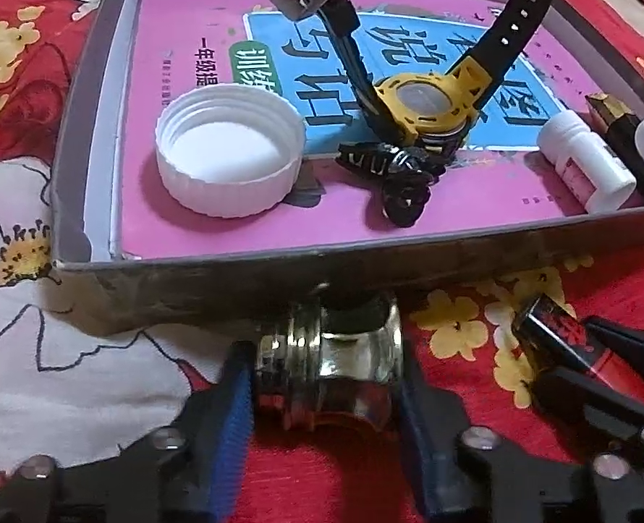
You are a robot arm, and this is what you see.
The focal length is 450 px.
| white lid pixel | [228, 157] |
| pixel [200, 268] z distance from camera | 99 mm |
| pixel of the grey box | [475, 260] |
